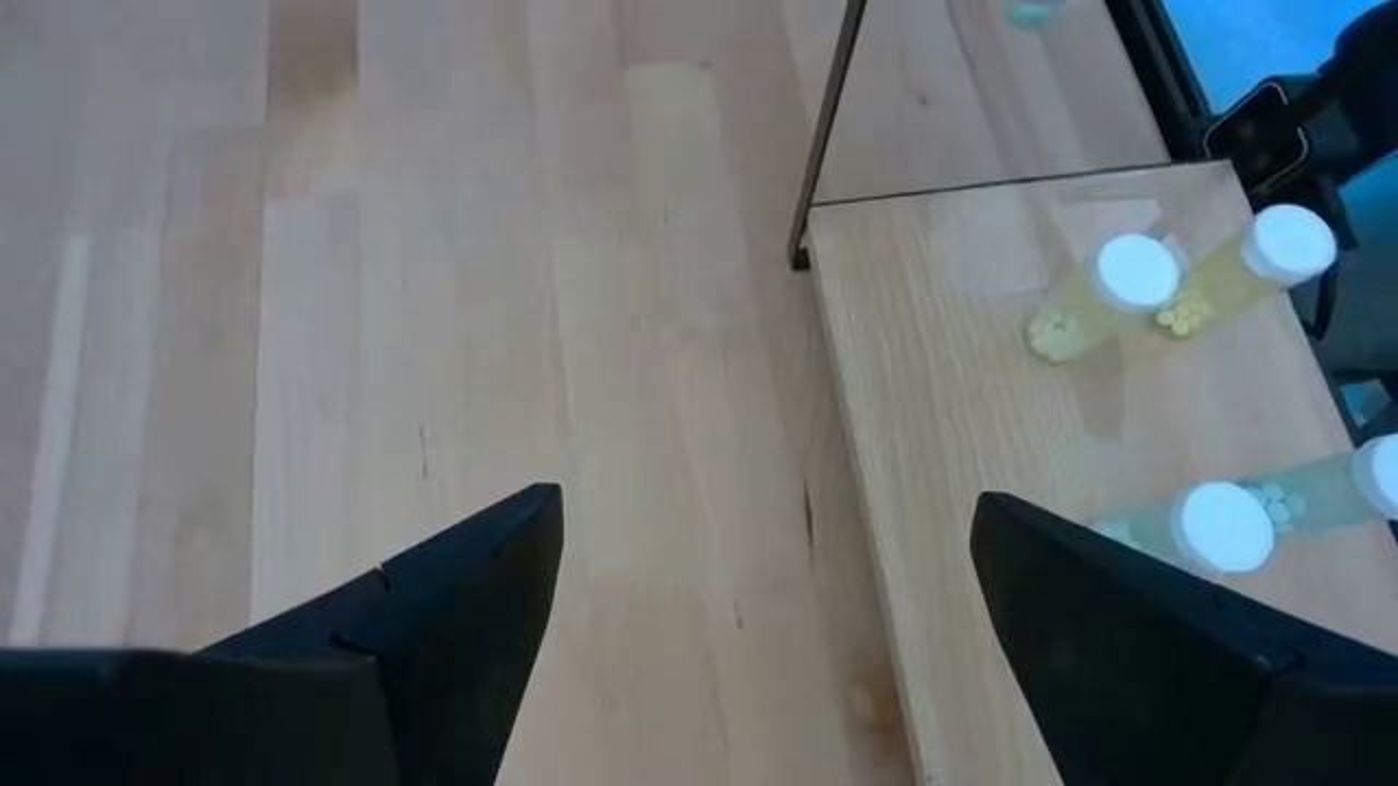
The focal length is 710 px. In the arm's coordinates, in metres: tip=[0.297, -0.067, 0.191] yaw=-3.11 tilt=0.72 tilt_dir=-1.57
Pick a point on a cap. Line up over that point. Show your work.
Cap: pixel (1289, 247)
Where the gripper would land: (718, 617)
Offset right in the image: about 0.188 m
Offset up in the image: about 0.109 m
Image right, in the arm's axes = (cos(yaw), sin(yaw)) = (cos(-3.11), sin(-3.11)) = (-1.000, -0.032)
Image up, in the arm's axes = (-sin(yaw), cos(yaw)) = (0.032, -1.000)
Move = offset right * image right + offset up * image up = 0.188 * (-1.000, -0.032) + 0.109 * (0.032, -1.000) = (-0.185, -0.115) m
Goal = tip + move = (0.297, -0.067) + (-0.185, -0.115) = (0.112, -0.182) m
Distance to move = sqrt((-0.185)^2 + (-0.115)^2) = 0.218 m
Lined up to begin with (within 0.02 m)? 0.218 >= 0.02, so no
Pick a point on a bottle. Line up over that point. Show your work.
Bottle: pixel (1104, 304)
Where the gripper would land: (718, 617)
Offset right in the image: about 0.126 m
Offset up in the image: about 0.093 m
Image right, in the arm's axes = (cos(yaw), sin(yaw)) = (cos(-3.11), sin(-3.11)) = (-1.000, -0.032)
Image up, in the arm's axes = (-sin(yaw), cos(yaw)) = (0.032, -1.000)
Move = offset right * image right + offset up * image up = 0.126 * (-1.000, -0.032) + 0.093 * (0.032, -1.000) = (-0.123, -0.097) m
Goal = tip + move = (0.297, -0.067) + (-0.123, -0.097) = (0.174, -0.164) m
Distance to move = sqrt((-0.123)^2 + (-0.097)^2) = 0.157 m
Lined up to begin with (within 0.02 m)? 0.157 >= 0.02, so no
